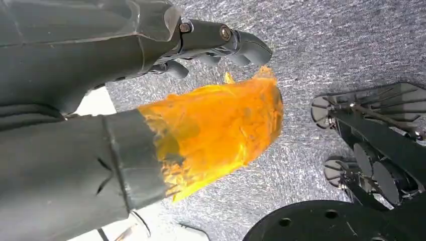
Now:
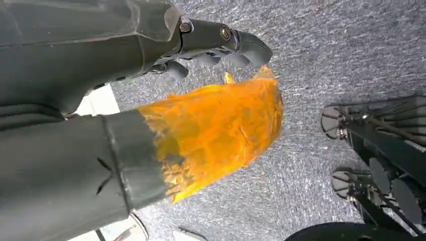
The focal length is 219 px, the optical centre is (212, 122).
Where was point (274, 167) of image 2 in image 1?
[268, 160]
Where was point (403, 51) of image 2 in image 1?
[387, 39]
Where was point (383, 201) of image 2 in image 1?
[373, 187]
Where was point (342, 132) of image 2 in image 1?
[331, 121]
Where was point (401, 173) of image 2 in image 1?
[382, 156]
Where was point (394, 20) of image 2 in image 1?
[376, 8]
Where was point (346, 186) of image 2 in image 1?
[338, 174]
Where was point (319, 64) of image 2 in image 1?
[307, 54]
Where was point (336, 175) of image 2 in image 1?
[328, 164]
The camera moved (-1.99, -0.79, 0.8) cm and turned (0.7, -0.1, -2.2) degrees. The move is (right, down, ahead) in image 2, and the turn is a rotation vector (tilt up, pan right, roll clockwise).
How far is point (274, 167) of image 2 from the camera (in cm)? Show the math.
Same point in image 1: (268, 160)
Lens distortion: small
With the camera's turn undone = (268, 160) rotated by (-0.7, 0.1, 2.2) degrees = (267, 165)
Disparity in x = 267 - 274 = -7 px, too small to triangulate
Depth ≈ 69.9 cm
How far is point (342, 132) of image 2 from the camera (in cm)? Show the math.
Same point in image 1: (331, 121)
Lens distortion: small
With the camera's turn undone = (331, 121) rotated by (-0.7, 0.1, 2.2) degrees = (331, 128)
Disparity in x = 331 - 342 = -11 px
Pixels from centre = 331 - 212 = 119 px
Depth = (focal length * move right - pixels from centre * move ahead) / disparity = (219 * (-1.99) - 119 * 0.8) / (-11) = (-435.81 - 95.2) / (-11) = -531.01 / (-11) = 48.3 cm
